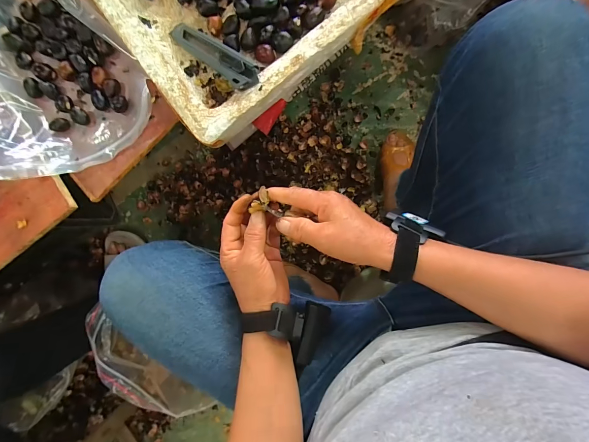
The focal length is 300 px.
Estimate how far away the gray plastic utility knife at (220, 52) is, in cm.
36.3
